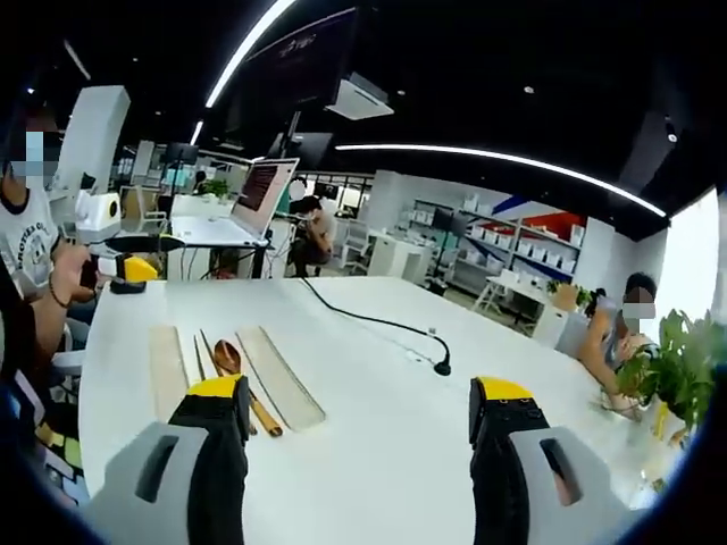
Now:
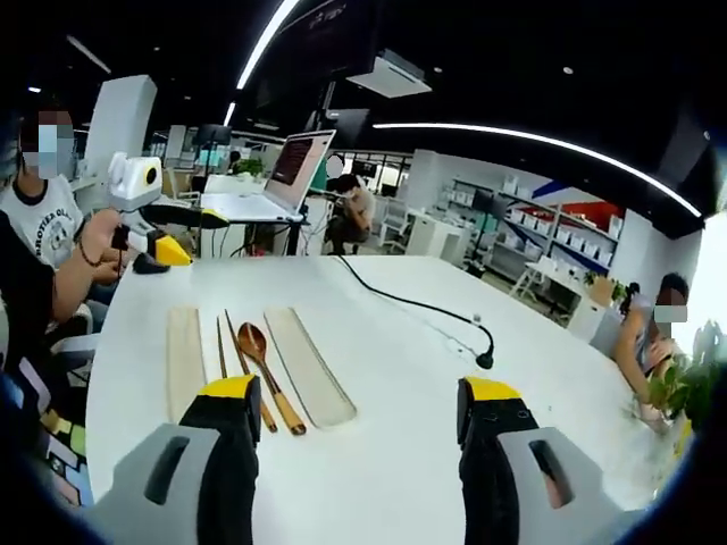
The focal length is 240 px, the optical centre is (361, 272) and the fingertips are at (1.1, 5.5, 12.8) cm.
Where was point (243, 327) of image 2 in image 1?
[219, 344]
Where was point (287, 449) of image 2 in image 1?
[266, 449]
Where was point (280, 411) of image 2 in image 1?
[258, 416]
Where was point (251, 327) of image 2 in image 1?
[226, 344]
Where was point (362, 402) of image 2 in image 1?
[331, 408]
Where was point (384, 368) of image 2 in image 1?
[348, 378]
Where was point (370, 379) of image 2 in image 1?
[336, 388]
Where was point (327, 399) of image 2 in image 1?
[299, 405]
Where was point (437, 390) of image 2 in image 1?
[399, 395]
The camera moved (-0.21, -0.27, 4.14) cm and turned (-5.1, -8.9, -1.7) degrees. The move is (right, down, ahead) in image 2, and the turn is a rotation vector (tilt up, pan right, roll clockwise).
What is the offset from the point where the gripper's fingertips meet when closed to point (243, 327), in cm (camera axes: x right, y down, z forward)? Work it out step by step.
Match in image 1: (219, 344)
Lens distortion: too large to triangulate
Depth ≈ 30.8 cm
Right of the camera ≈ -16.8 cm
Down from the camera ≈ 7.9 cm
From the fingertips = (right, down, depth) - fingertips = (-16.8, 7.9, 30.8) - (1.1, 5.5, 12.8) = (-17.9, 2.4, 18.0) cm
Between the fingers? no
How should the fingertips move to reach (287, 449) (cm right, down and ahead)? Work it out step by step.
Match in image 1: (266, 449)
Lens distortion: too large to triangulate
Depth ≈ 17.8 cm
Right of the camera ≈ -7.1 cm
Down from the camera ≈ 17.2 cm
From the fingertips = (right, down, depth) - fingertips = (-7.1, 17.2, 17.8) - (1.1, 5.5, 12.8) = (-8.2, 11.7, 5.0) cm
Between the fingers? no
